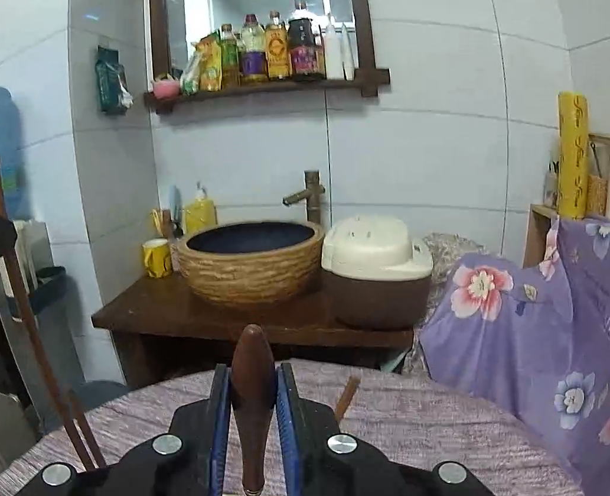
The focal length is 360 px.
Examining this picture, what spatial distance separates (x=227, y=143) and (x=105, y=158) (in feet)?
1.28

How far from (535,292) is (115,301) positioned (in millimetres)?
1068

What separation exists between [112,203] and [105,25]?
22.09 inches

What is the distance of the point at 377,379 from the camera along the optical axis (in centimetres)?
56.3

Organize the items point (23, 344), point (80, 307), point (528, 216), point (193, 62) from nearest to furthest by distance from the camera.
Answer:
point (23, 344) → point (80, 307) → point (193, 62) → point (528, 216)

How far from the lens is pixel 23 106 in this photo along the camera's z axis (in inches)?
28.75

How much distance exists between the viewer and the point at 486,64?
3.140 feet

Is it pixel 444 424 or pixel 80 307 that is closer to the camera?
pixel 444 424

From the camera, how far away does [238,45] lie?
3.187ft

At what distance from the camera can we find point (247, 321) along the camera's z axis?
0.78 meters

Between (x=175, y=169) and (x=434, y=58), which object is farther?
(x=175, y=169)

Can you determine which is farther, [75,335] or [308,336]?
[75,335]

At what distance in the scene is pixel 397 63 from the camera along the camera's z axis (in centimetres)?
99.8

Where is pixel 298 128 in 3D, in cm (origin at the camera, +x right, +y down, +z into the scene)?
(-1.3, -37.1, 109.1)

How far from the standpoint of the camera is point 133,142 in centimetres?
102.6

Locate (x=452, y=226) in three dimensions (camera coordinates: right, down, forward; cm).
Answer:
(48.4, -7.8, 112.1)

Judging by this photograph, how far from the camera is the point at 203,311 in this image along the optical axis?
2.755ft

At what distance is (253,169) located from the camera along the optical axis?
1141 mm

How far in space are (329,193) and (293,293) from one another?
0.41 meters

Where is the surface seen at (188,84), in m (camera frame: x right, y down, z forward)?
(-0.336, -0.504, 0.987)

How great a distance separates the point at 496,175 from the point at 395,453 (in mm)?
965

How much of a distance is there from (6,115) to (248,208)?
0.81 meters

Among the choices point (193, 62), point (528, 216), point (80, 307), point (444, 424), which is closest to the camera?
point (444, 424)
